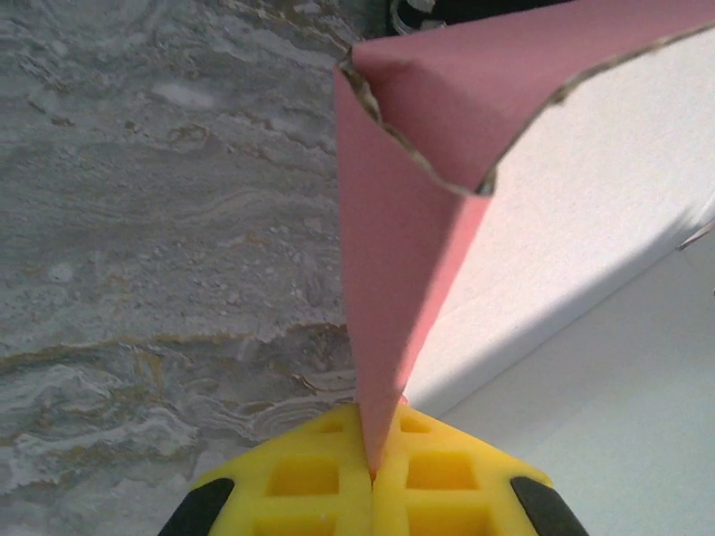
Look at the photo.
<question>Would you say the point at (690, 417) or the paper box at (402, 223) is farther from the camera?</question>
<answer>point at (690, 417)</answer>
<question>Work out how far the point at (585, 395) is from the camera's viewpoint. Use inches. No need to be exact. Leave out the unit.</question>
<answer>6</answer>
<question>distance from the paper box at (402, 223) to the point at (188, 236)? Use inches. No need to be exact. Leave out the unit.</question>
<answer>8</answer>
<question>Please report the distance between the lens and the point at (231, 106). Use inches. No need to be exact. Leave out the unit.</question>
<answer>10</answer>
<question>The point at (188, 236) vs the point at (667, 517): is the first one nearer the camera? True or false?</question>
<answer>false</answer>
